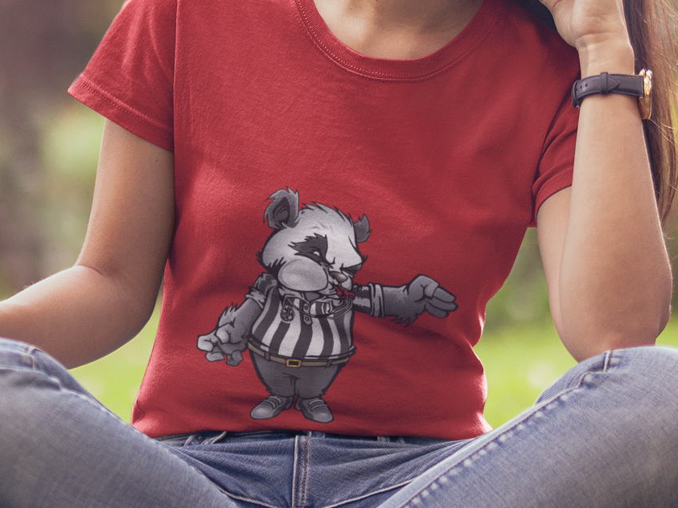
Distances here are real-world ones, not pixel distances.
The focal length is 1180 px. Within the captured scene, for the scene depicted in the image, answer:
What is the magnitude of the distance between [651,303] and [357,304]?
442 mm

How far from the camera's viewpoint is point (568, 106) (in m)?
1.94

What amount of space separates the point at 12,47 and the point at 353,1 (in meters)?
6.98

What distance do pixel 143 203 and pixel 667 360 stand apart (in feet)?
2.82

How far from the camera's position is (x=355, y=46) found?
1959 millimetres

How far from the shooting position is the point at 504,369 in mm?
5042

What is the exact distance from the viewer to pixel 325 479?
70.3 inches

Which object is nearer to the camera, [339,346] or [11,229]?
[339,346]

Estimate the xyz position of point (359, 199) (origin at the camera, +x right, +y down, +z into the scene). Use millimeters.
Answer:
(33, -87, 1865)

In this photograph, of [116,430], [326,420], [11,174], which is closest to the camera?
[116,430]

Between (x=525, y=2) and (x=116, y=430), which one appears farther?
(x=525, y=2)

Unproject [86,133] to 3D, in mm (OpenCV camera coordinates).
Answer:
(-2210, -1058, 10207)

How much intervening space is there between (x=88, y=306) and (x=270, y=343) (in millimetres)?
301

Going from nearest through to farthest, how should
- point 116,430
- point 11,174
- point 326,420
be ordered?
point 116,430, point 326,420, point 11,174

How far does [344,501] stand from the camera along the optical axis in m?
1.76

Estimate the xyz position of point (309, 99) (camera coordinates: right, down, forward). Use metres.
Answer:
(-0.05, -0.25, 1.91)

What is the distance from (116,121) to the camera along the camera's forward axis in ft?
6.34

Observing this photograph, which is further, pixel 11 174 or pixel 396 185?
pixel 11 174

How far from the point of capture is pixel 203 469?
5.83ft

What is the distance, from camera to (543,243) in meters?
1.93

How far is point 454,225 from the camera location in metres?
1.88

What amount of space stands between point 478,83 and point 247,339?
571 millimetres

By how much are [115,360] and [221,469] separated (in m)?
4.22
